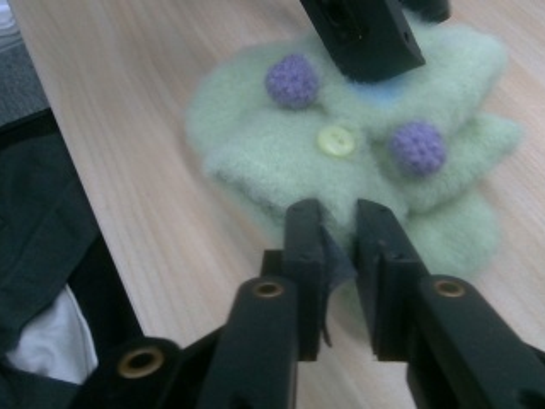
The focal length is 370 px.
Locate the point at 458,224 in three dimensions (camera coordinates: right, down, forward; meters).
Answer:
(0.059, 0.006, 0.113)

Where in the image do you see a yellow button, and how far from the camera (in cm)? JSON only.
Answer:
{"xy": [334, 138], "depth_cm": 9.9}

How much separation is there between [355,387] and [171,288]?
71mm

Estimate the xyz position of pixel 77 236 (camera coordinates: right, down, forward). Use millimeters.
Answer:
(-126, 20, 249)

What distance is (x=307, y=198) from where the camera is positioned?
0.096 m

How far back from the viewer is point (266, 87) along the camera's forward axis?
10.9cm

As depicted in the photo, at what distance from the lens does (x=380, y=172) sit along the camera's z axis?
0.099 metres

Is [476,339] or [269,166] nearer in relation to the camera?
[476,339]

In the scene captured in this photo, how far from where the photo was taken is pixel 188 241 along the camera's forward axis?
0.141m

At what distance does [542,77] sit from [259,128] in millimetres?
138

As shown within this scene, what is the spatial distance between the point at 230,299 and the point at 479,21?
0.172 meters

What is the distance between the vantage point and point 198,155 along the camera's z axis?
15.0 cm

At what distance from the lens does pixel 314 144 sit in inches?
3.96

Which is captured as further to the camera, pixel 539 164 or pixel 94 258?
pixel 94 258

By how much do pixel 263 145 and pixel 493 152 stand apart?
6.9cm

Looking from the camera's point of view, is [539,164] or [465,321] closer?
[465,321]

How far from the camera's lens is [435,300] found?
0.062 meters

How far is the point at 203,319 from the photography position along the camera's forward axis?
129 mm
